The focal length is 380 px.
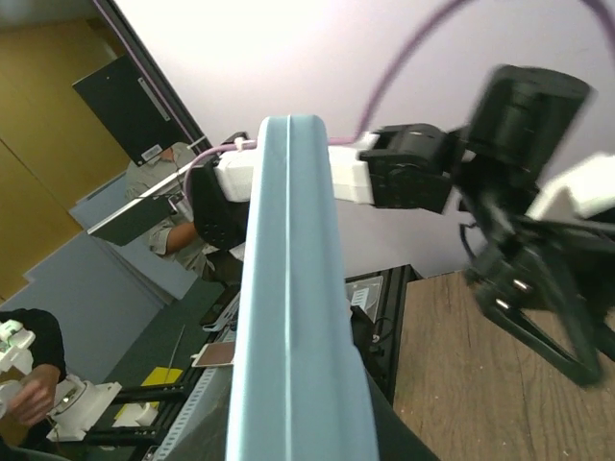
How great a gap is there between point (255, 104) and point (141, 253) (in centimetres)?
301.0

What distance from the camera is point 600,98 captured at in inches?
22.43

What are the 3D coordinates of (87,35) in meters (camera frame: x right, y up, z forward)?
(-2.139, 1.920, 3.642)

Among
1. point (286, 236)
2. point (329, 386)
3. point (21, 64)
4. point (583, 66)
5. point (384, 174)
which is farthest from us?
point (21, 64)

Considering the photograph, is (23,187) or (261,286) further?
(23,187)

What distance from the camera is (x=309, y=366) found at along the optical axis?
6.9 cm

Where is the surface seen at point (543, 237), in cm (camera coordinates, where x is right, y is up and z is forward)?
(15.5, -0.5, 24.3)

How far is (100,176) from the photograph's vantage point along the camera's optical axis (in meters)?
3.544

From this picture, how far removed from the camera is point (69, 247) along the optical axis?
3090 mm

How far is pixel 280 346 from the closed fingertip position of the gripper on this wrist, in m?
0.027

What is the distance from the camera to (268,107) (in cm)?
73.5

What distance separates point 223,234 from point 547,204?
1.140 ft

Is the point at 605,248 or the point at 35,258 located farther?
the point at 35,258

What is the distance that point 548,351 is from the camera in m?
0.224

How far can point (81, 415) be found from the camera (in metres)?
0.923

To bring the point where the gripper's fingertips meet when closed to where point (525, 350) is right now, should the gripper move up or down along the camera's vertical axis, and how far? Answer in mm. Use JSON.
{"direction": "down", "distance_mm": 139}

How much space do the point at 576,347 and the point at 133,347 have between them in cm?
352.0

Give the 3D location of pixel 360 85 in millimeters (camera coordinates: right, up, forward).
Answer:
(97, 255, 660)

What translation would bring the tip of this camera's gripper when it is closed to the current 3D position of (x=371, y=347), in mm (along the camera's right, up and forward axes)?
(121, -183, 600)

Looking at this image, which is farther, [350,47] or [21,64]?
[21,64]

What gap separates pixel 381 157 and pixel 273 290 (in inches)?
10.63

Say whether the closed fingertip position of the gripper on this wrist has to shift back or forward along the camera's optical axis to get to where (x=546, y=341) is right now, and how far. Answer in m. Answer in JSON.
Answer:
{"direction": "forward", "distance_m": 0.131}

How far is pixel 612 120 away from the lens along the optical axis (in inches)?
22.92

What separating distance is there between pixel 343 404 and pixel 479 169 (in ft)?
1.004

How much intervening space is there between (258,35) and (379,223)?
1.444ft

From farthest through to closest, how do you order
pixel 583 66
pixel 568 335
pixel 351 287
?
pixel 351 287 → pixel 583 66 → pixel 568 335

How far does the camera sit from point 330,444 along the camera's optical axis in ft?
0.200
